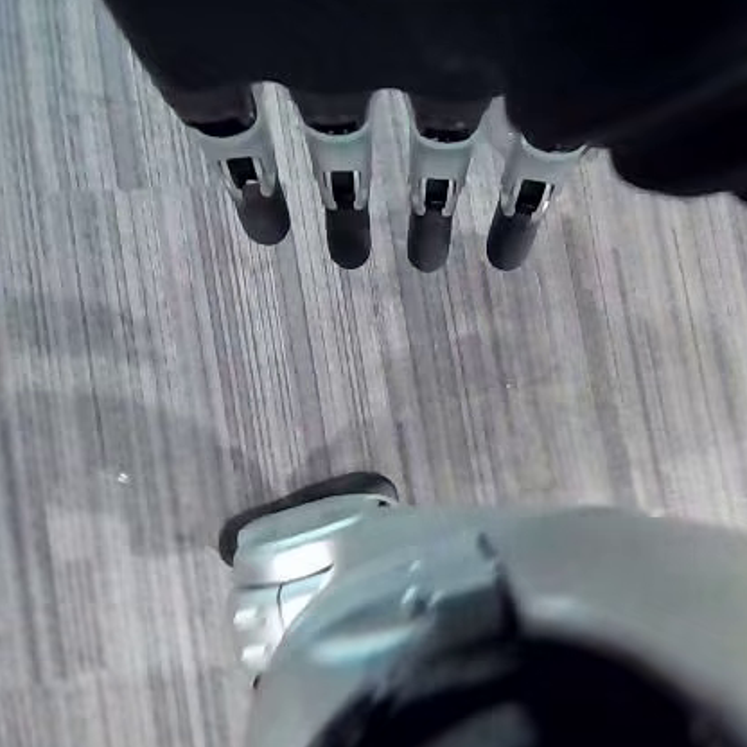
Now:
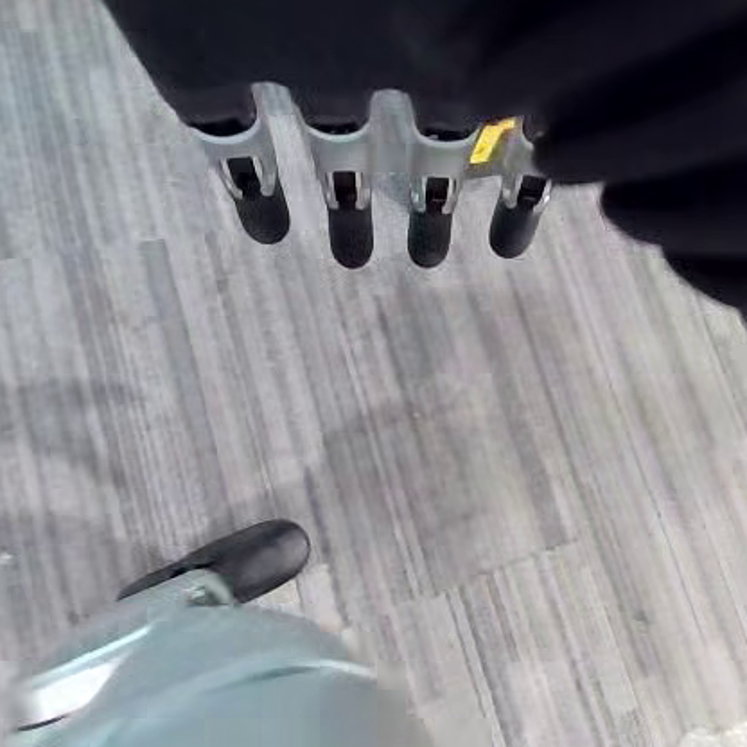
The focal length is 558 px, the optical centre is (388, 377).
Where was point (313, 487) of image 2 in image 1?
[405, 444]
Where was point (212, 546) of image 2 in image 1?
[312, 488]
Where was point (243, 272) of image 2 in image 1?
hidden
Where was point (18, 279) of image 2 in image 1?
[146, 211]
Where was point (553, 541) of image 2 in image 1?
hidden
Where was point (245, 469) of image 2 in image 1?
[343, 419]
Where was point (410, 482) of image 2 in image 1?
[496, 450]
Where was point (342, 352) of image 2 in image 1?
[443, 316]
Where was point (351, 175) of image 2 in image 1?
on the gripper
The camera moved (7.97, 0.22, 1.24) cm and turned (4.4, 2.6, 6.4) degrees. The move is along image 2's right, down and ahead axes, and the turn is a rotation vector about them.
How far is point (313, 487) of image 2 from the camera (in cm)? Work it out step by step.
Same point in image 1: (405, 444)
Lens distortion: small
With the camera's turn undone = (405, 444) rotated by (-4.4, -2.6, -6.4) degrees = (390, 487)
Shift in x = 390 - 313 = 77 px
Pixels from centre = 390 - 388 = 2 px
Depth = (focal length * move right - pixels from centre * move ahead) / shift = (558 * 7.97 - 2 * 1.24) / 77 = (4447.26 - 2.48) / 77 = 4444.78 / 77 = 57.7 cm
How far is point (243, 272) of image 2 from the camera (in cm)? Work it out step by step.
Same point in image 1: hidden, so can't triangulate
Depth: about 61.7 cm
